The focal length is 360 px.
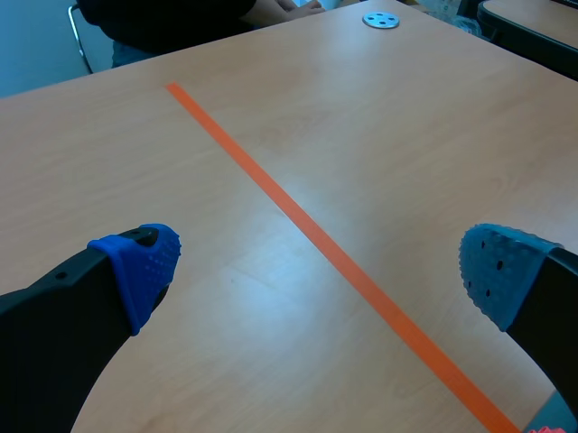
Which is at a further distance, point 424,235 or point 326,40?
point 326,40

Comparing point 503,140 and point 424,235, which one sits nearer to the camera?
point 424,235

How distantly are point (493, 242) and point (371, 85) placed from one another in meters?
0.494

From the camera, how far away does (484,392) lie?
282 mm

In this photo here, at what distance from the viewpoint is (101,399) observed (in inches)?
10.44

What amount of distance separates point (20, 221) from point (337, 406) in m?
0.352

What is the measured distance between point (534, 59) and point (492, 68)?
0.394 ft

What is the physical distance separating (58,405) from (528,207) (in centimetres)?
46.4

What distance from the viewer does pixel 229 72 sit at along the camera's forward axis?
53.3 cm

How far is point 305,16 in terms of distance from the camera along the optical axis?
27.38 inches

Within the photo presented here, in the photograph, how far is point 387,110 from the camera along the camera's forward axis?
49.7cm

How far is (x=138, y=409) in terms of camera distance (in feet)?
0.862

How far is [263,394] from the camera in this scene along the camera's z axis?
0.274m

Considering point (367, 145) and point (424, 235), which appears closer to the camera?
point (424, 235)

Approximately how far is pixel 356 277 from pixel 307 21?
52.3cm

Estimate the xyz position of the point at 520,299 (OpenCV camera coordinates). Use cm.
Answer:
(5.6, 1.9, 8.6)

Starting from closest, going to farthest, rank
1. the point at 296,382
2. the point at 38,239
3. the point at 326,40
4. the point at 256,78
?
the point at 296,382
the point at 38,239
the point at 256,78
the point at 326,40

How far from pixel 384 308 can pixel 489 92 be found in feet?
1.357

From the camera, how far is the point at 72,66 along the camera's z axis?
0.962 metres

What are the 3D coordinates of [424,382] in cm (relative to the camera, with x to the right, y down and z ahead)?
(10.6, 12.9, 28.5)

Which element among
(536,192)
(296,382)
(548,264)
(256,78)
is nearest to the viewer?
(548,264)

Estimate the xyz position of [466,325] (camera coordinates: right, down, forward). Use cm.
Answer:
(15.6, 9.1, 31.5)

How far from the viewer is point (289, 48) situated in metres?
0.585
